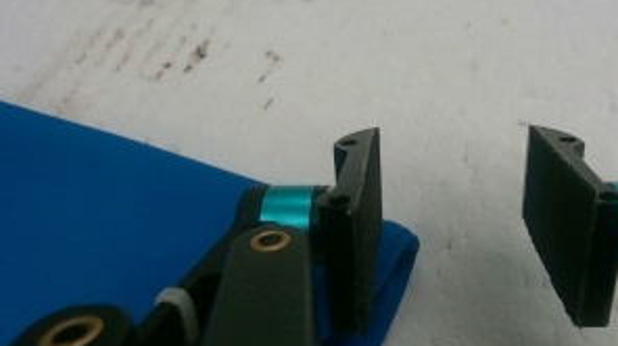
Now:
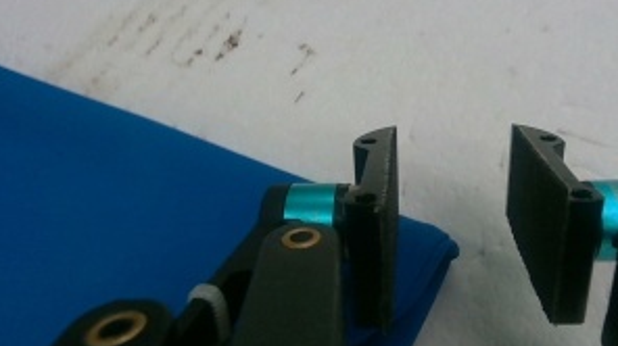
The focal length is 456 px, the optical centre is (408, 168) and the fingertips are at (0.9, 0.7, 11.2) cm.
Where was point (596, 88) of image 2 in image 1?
[554, 78]
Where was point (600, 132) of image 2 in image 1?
[559, 121]
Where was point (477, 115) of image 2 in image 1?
[440, 112]
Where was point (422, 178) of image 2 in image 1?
[390, 177]
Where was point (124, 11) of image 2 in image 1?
[91, 28]
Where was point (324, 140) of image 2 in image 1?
[294, 146]
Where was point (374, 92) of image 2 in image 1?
[341, 95]
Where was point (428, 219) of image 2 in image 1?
[395, 217]
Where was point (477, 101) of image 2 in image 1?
[440, 97]
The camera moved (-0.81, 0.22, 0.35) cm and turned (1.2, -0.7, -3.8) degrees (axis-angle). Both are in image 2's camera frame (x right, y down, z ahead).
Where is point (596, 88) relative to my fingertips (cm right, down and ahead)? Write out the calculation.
Match in image 1: (554, 78)
Lens distortion: small
Without the rotation = (554, 78) rotated by (-1.2, 0.7, 3.8) degrees = (565, 98)
Disparity in x = 565 - 596 = -31 px
Pixels from centre = 565 - 408 = 157 px
Depth = (focal length · move right - pixels from centre · move ahead) / disparity = (456 · (-0.81) - 157 · 0.35) / (-31) = (-369.36 - 54.95) / (-31) = -424.31 / (-31) = 13.7 cm
Right of the camera = (x - centre x) · depth / focal length = (596 - 408) · 13.7 / 456 = 5.6 cm
Down from the camera = (y - centre y) · depth / focal length = (88 - 168) · 13.7 / 456 = -2.4 cm
From the fingertips = (right, down, depth) - fingertips = (5.6, -2.4, 13.7) - (0.9, 0.7, 11.2) = (4.7, -3.1, 2.5) cm
Is that point where the fingertips would close? no
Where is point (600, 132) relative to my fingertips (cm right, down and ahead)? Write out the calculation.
Match in image 1: (559, 121)
Lens distortion: small
Without the rotation = (559, 121) rotated by (-1.2, 0.7, 3.8) degrees = (567, 141)
Disparity in x = 567 - 600 = -33 px
Pixels from centre = 567 - 408 = 159 px
Depth = (focal length · move right - pixels from centre · move ahead) / disparity = (456 · (-0.81) - 159 · 0.35) / (-33) = (-369.36 - 55.65) / (-33) = -425.01 / (-33) = 12.9 cm
Right of the camera = (x - centre x) · depth / focal length = (600 - 408) · 12.9 / 456 = 5.4 cm
Down from the camera = (y - centre y) · depth / focal length = (132 - 168) · 12.9 / 456 = -1.0 cm
From the fingertips = (right, down, depth) - fingertips = (5.4, -1.0, 12.9) - (0.9, 0.7, 11.2) = (4.5, -1.7, 1.7) cm
Is that point where the fingertips would close? no
